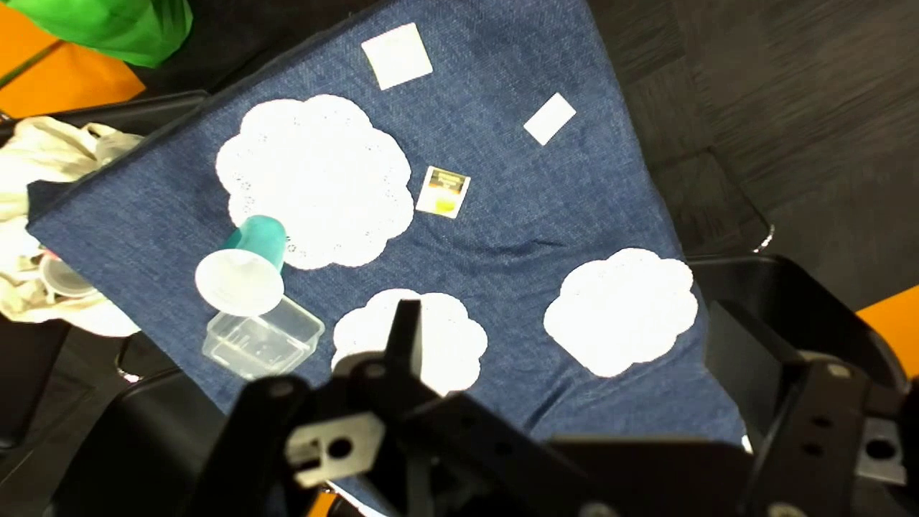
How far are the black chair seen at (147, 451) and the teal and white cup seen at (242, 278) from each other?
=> approximately 76.9 cm
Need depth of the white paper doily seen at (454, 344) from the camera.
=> approximately 85.4 cm
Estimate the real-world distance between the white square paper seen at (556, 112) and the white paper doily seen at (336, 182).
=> approximately 29.9 cm
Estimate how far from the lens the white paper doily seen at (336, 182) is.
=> approximately 69.3 cm
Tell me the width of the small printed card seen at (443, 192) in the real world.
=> approximately 5.8 cm
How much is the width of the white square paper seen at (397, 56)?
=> approximately 6.4 cm
